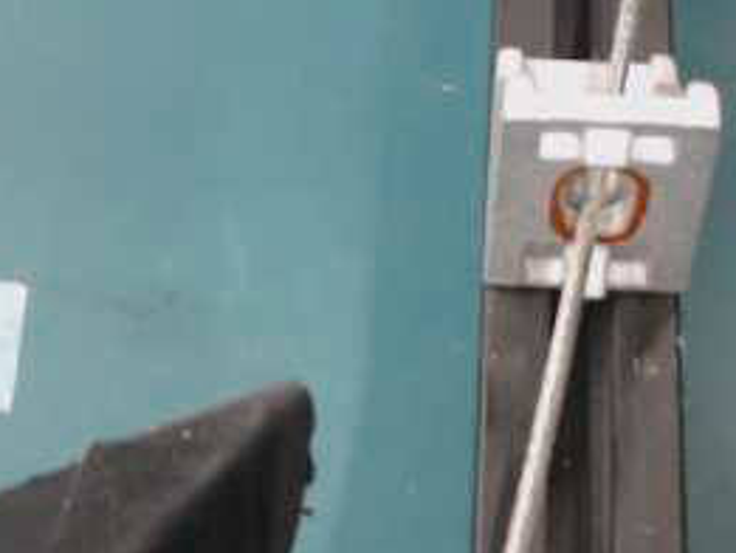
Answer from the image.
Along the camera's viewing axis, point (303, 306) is 22cm out.
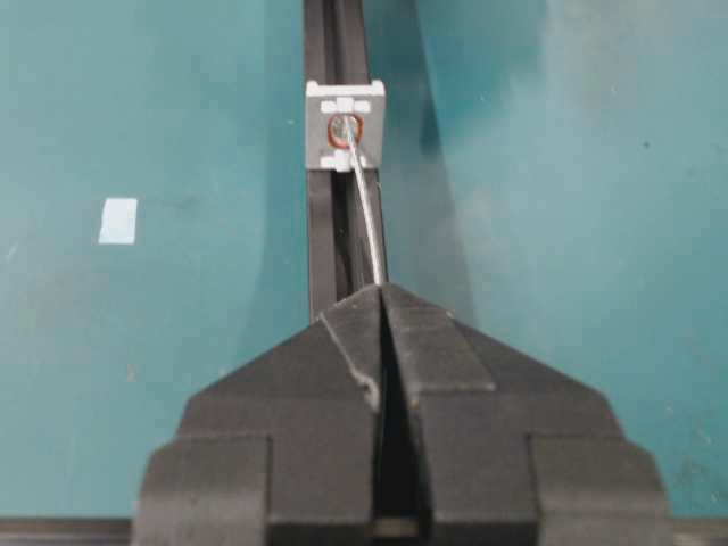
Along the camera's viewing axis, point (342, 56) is 23cm out.
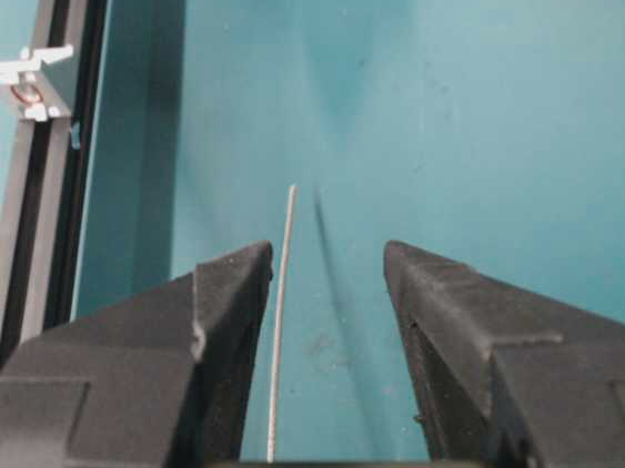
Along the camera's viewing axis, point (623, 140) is 27cm out.
